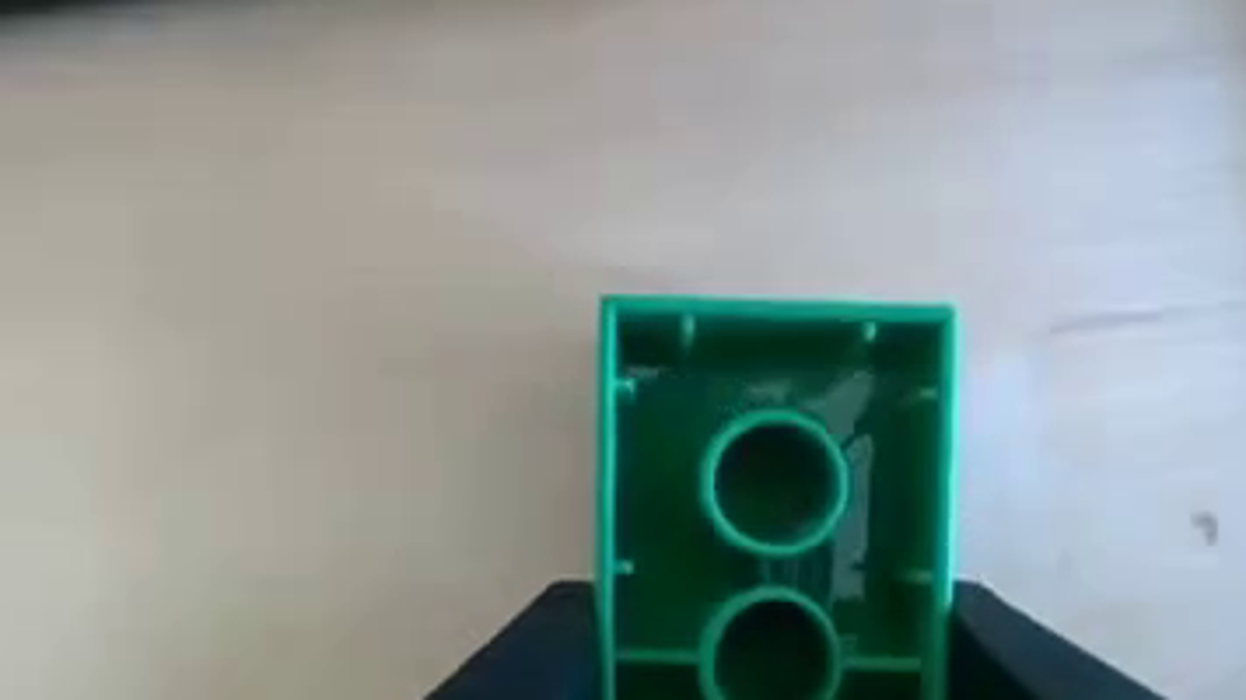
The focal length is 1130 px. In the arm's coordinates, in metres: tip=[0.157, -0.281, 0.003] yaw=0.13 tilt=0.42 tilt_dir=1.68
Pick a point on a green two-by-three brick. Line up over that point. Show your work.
Green two-by-three brick: pixel (771, 677)
Going straight down, the gripper lands at: (762, 629)
Offset right in the picture ≈ 0.000 m
Offset up in the picture ≈ -0.002 m
Picture right, in the arm's axes = (cos(yaw), sin(yaw)) = (cos(0.13), sin(0.13)) = (0.992, 0.130)
Picture up, in the arm's axes = (-sin(yaw), cos(yaw)) = (-0.130, 0.992)
Move = offset right × picture right + offset up × picture up = 0.000 × (0.992, 0.130) + (-0.002) × (-0.130, 0.992) = (0.000, -0.002) m
Goal = tip + move = (0.157, -0.281) + (0.000, -0.002) = (0.157, -0.283) m
Length of the move = √(0.000² + (-0.002)²) = 0.002 m
Lined up before the move (within 0.02 m)? 0.002 < 0.02, so yes
